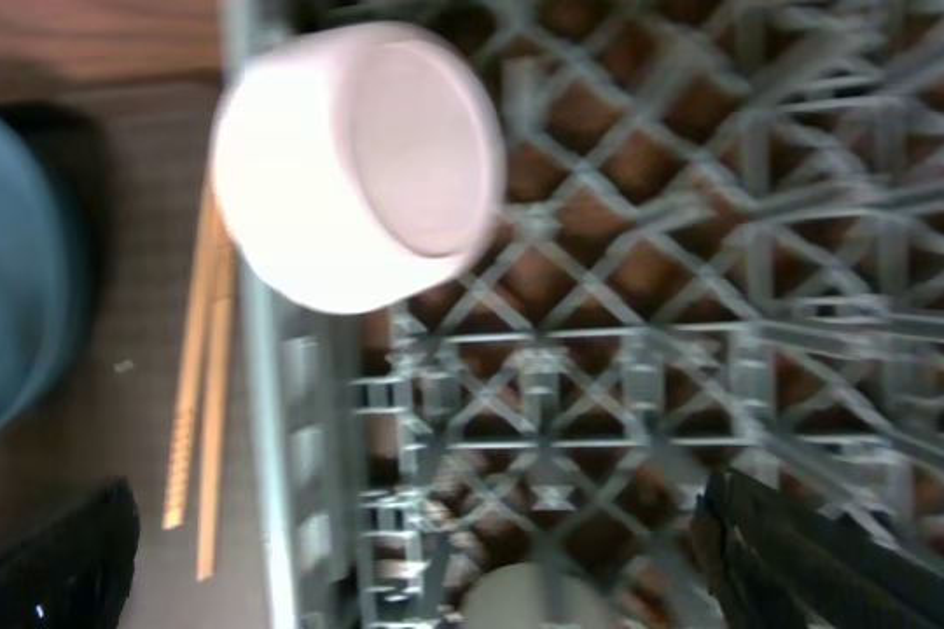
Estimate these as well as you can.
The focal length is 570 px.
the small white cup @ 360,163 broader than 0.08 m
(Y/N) Y
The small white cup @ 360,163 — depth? 0.194 m
